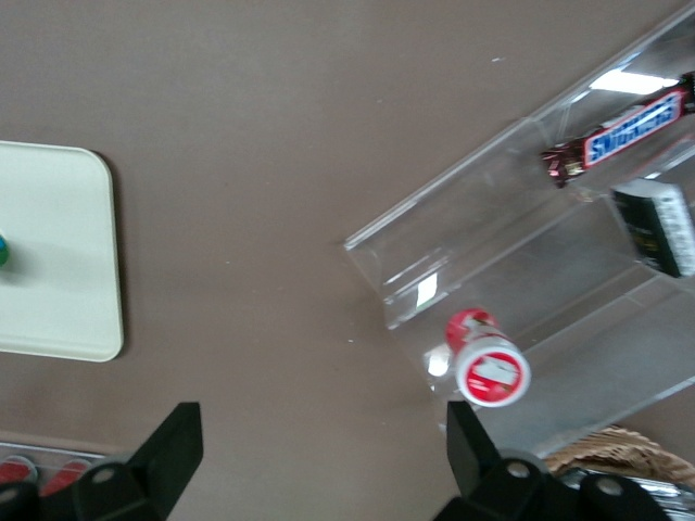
- Report the distance the red-lidded bottle located at (491,369) lies ahead of the fingertips along the gripper's heading.
- 6.4 inches
- Compared with the jaws, is the red-lidded bottle located at (491,369) on the left or the right?
- Right
